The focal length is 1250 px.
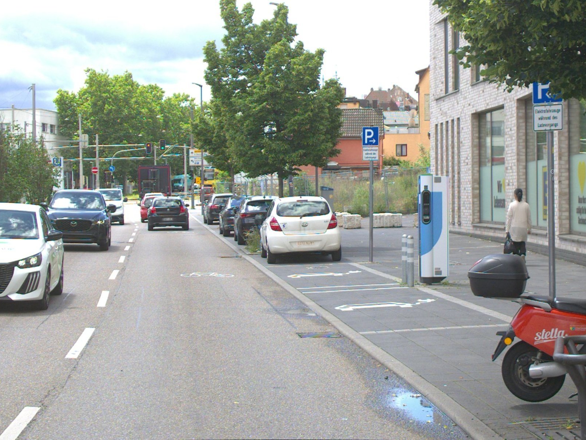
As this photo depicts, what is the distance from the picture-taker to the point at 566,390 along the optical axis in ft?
30.1

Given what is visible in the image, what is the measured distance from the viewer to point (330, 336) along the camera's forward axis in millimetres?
14577

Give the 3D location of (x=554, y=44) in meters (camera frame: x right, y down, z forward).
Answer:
(1.54, -1.02, 7.39)

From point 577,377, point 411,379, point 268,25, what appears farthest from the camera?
point 268,25

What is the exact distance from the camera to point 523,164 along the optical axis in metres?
32.3

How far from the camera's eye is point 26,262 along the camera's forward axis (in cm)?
1685

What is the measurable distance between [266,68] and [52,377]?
24166mm

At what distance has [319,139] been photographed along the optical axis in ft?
107

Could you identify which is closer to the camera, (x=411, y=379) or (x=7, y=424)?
(x=7, y=424)

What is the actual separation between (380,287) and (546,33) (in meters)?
13.5

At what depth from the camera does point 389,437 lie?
846cm

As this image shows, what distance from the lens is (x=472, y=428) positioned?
28.2 ft

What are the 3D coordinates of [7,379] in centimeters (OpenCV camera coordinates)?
(-247, 137, 1083)

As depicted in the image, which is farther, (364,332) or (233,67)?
(233,67)

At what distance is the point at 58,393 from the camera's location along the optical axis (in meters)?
10.1

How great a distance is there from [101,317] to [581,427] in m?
9.21

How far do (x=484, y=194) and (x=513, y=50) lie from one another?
29469mm

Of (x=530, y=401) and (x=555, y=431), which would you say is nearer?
(x=555, y=431)

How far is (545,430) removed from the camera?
8.29 meters

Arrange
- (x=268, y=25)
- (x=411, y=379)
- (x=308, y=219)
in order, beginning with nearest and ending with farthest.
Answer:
(x=411, y=379) → (x=308, y=219) → (x=268, y=25)

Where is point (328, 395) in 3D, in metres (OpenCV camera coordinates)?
(0.28, 1.40, 10.10)

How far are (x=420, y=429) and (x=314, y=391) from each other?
1.80 meters

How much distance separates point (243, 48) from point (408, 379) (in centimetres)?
2412
